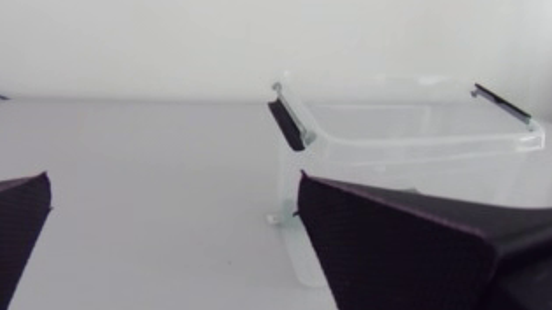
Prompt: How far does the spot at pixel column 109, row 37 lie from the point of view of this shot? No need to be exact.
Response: 68 cm

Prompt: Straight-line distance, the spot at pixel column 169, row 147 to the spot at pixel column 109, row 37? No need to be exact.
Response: 27 cm

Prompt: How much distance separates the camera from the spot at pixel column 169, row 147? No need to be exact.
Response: 61 cm

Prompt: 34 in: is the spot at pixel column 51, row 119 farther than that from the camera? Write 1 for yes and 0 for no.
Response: 0

